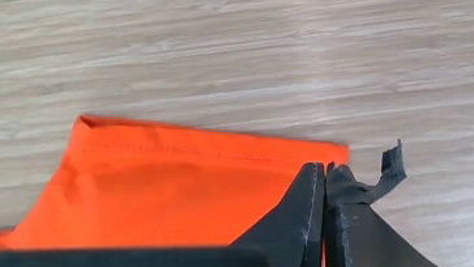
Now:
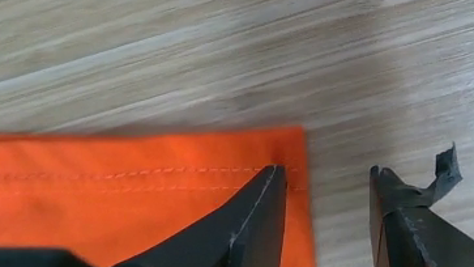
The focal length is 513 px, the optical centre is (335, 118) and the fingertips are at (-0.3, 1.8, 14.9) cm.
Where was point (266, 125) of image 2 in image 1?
[328, 143]
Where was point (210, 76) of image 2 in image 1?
[303, 112]
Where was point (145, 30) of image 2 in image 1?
[273, 83]
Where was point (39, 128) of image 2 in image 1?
[201, 125]
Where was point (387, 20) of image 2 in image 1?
[398, 98]
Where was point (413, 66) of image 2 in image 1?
[409, 123]
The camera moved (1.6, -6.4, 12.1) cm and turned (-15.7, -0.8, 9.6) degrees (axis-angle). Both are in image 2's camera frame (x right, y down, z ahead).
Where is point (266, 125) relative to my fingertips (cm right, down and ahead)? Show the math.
In image 1: (328, 143)
Lens distortion: small
Corrected for the turn = (328, 143) rotated by (15.7, 0.8, -9.6) degrees = (327, 1)
Parallax in y = 1 - 125 = -124 px
Pixels from centre = 1 - 118 = -117 px
Depth = (focal length * move down - pixels from centre * move ahead) / parallax = (513 * (-6.4) - (-117) * 12.1) / (-124) = (-3283.2 - (-1415.7)) / (-124) = -1867.5 / (-124) = 15.1 cm
Right of the camera = (x - centre x) * depth / focal length = (266 - 335) * 15.1 / 513 = -2.0 cm
Down from the camera = (y - centre y) * depth / focal length = (125 - 118) * 15.1 / 513 = 0.2 cm
Offset = (right, down, depth) - fingertips = (-2.0, 0.2, 15.1) - (-0.3, 1.8, 14.9) = (-1.7, -1.6, 0.2) cm
Between the fingers? maybe
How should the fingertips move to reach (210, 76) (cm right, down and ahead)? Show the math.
In image 1: (303, 112)
Lens distortion: small
Corrected for the turn = (303, 112) rotated by (15.7, 0.8, -9.6) degrees = (296, -27)
Parallax in y = -27 - 76 = -103 px
Pixels from centre = -27 - 118 = -145 px
Depth = (focal length * move down - pixels from centre * move ahead) / parallax = (513 * (-6.4) - (-145) * 12.1) / (-103) = (-3283.2 - (-1754.5)) / (-103) = -1528.7 / (-103) = 14.8 cm
Right of the camera = (x - centre x) * depth / focal length = (210 - 335) * 14.8 / 513 = -3.6 cm
Down from the camera = (y - centre y) * depth / focal length = (76 - 118) * 14.8 / 513 = -1.2 cm
Offset = (right, down, depth) - fingertips = (-3.6, -1.2, 14.8) - (-0.3, 1.8, 14.9) = (-3.3, -3.0, -0.1) cm
Between the fingers? no
